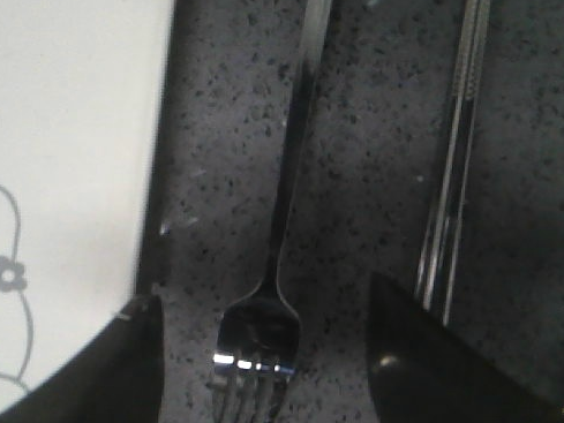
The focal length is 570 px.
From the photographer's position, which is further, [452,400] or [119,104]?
[119,104]

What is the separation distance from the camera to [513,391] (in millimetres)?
79

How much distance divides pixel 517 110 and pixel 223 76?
0.293 ft

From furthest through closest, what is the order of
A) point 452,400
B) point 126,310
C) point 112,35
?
point 112,35, point 126,310, point 452,400

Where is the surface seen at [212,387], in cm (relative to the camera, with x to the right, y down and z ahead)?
(-2.2, 5.5, 18.1)

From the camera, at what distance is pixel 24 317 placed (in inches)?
6.92

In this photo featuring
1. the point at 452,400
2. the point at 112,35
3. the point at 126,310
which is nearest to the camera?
the point at 452,400

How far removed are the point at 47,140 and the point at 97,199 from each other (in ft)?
0.077

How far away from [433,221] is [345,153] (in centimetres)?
3.4

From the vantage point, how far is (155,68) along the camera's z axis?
0.164 m

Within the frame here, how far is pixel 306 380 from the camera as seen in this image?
0.597 ft

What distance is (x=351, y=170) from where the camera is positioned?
174mm

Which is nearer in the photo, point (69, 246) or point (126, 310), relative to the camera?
point (126, 310)

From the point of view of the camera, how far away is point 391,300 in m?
0.109

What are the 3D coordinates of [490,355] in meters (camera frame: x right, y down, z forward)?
(0.064, 0.044, 0.182)

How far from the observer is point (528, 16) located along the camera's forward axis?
0.171 meters

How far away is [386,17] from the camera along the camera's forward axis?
17.0 centimetres

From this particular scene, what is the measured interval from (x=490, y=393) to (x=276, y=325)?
0.336 ft

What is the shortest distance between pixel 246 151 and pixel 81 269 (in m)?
0.062

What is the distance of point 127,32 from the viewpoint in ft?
0.545

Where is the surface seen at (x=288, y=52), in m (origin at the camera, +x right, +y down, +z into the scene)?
(0.002, -0.048, 0.170)

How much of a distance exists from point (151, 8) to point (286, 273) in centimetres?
9.0

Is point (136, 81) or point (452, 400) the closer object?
point (452, 400)
